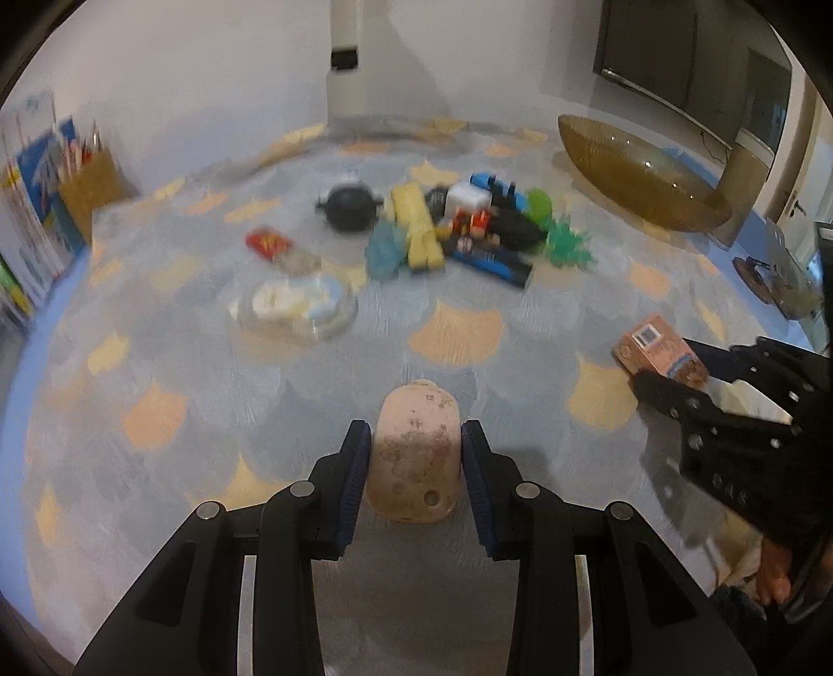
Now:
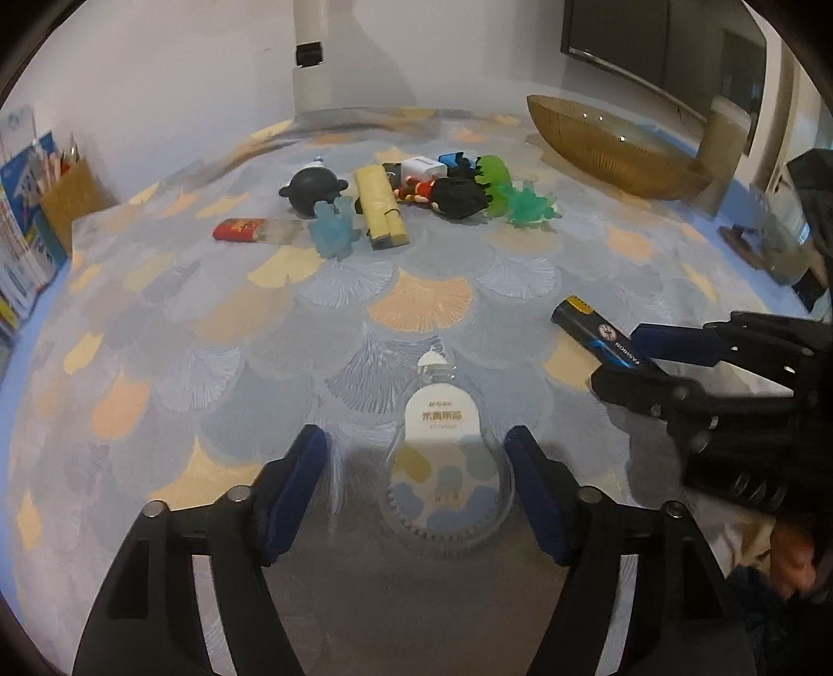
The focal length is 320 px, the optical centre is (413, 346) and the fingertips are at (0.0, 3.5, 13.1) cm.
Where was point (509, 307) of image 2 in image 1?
[537, 342]
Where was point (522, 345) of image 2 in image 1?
[547, 381]
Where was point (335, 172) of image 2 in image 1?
[370, 187]
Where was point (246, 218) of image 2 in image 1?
[279, 228]
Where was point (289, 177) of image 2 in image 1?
[325, 189]
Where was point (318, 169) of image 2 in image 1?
[356, 186]
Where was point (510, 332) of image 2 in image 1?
[536, 368]
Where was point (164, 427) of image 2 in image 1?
[205, 442]
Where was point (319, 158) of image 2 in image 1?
[353, 170]
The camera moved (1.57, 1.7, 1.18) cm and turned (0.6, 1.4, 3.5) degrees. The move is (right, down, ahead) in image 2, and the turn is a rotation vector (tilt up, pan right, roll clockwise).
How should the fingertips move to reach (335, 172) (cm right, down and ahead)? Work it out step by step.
Same point in image 1: (370, 187)
Lens distortion: too large to triangulate
Depth by eye ≈ 25.9 cm
Right of the camera ≈ -7.2 cm
Down from the camera ≈ -16.1 cm
From the fingertips = (right, down, depth) - fingertips = (-7.2, -16.1, 25.9) - (0.0, 3.5, 13.1) = (-7.2, -19.6, 12.8) cm
Would closing now pinch that exact spot? no
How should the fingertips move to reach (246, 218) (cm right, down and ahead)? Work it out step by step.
Same point in image 1: (279, 228)
Lens distortion: too large to triangulate
Depth by eye ≈ 22.9 cm
Right of the camera ≈ -14.1 cm
Down from the camera ≈ -10.8 cm
From the fingertips = (right, down, depth) - fingertips = (-14.1, -10.8, 22.9) - (0.0, 3.5, 13.1) = (-14.1, -14.3, 9.8) cm
Would closing now pinch that exact spot? no
